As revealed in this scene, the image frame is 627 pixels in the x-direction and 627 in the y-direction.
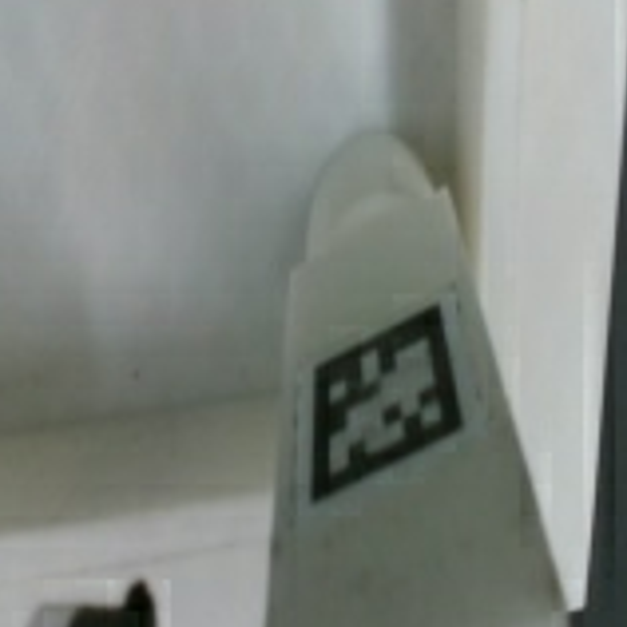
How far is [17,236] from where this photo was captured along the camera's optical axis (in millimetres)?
148

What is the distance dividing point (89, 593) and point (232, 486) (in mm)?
32

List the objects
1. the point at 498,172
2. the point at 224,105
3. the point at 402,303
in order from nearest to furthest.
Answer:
the point at 402,303 → the point at 498,172 → the point at 224,105

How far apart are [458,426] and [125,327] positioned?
0.099m

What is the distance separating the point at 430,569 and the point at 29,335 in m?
0.117

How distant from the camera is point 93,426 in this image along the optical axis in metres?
0.157

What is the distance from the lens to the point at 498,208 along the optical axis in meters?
0.122

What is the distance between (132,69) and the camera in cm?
14.1

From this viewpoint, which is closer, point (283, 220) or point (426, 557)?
point (426, 557)

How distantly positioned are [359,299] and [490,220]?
0.035 metres

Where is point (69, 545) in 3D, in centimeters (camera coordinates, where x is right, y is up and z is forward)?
(-5.1, -2.7, 13.6)

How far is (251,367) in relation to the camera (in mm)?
156

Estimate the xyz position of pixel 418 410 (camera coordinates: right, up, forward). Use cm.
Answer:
(1.4, -0.7, 8.2)

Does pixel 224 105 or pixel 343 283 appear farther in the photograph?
pixel 224 105

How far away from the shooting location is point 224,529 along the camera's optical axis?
13.6cm

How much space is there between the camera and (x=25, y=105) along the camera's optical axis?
0.466ft

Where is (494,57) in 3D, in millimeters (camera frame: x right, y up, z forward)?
(34, 27, 115)

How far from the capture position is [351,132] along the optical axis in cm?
14.4

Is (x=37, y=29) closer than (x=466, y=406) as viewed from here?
No

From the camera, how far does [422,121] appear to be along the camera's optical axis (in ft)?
0.471

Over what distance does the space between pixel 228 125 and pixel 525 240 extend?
67mm

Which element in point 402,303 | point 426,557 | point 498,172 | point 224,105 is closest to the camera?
point 426,557
